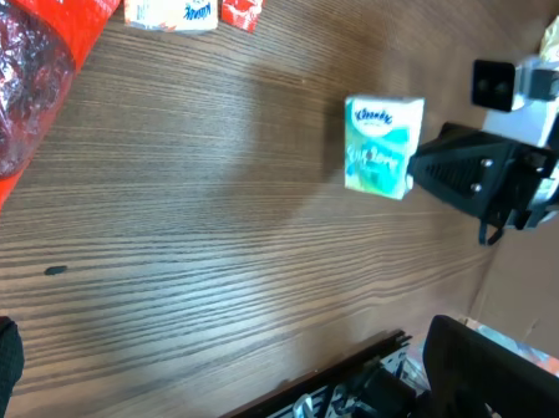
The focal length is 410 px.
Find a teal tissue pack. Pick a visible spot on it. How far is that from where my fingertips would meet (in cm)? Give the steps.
Where the fingertips would meet: at (219, 338), depth ≈ 9.5 cm
Teal tissue pack: at (381, 118), depth ≈ 30.8 cm
Ahead = object depth − fingertip depth = 30.8 − 9.5 = 21.3 cm
Right of the fingertips ≈ 12.2 cm
Down from the fingertips ≈ -9.3 cm
Total distance = √(ahead² + right² + down²) = √(21.3² + 12.2² + (-9.3)²) = 26.2 cm
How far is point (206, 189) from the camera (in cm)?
30.1
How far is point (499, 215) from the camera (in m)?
0.313
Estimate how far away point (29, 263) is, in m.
0.235
